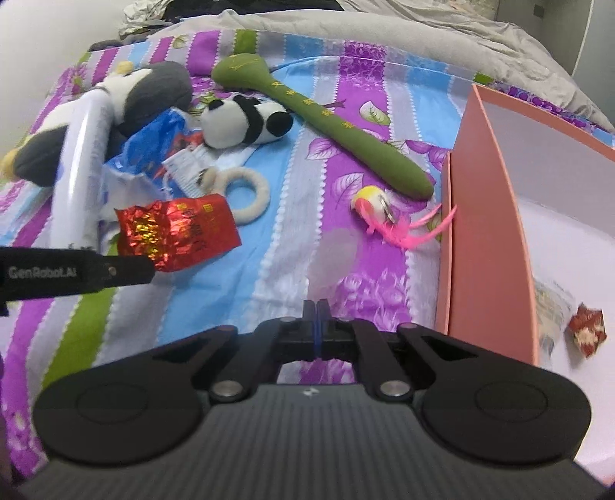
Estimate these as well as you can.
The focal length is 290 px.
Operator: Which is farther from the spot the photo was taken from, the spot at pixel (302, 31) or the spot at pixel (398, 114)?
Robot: the spot at pixel (302, 31)
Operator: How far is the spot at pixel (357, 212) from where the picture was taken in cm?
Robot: 26.2 cm
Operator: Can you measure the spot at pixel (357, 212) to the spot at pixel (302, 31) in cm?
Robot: 41.8 cm
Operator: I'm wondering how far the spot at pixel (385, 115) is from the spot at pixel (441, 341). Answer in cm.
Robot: 34.7 cm
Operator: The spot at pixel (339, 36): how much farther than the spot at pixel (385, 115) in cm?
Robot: 7.6 cm
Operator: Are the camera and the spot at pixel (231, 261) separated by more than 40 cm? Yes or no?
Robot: no
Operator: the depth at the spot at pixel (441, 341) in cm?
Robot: 8.4 cm
